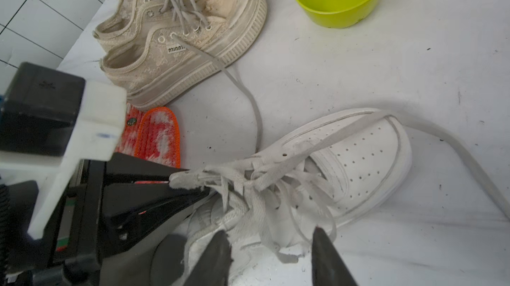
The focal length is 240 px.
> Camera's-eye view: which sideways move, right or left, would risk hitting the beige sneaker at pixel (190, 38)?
Left.
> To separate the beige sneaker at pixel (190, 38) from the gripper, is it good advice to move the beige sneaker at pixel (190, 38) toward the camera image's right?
No.
